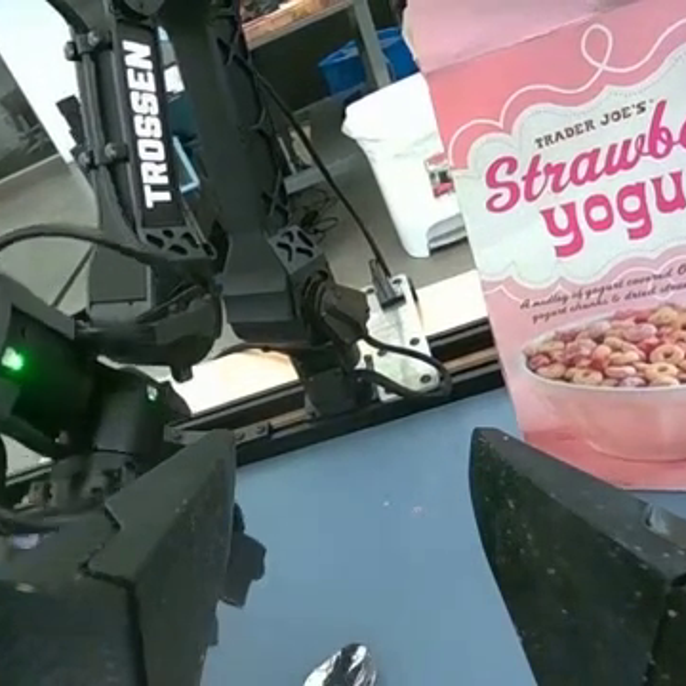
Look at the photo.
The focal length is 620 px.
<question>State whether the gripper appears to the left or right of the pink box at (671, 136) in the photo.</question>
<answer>Left</answer>
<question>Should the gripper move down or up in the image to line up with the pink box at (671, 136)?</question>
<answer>Up</answer>
